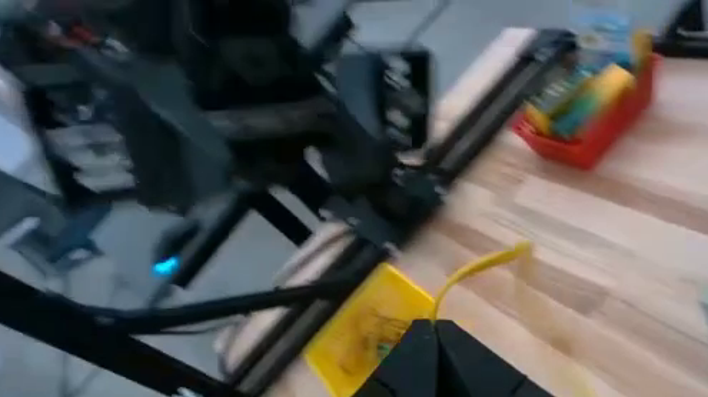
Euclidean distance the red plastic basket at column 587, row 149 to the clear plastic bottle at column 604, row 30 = 13.5cm
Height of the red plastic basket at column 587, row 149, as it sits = 4.3cm
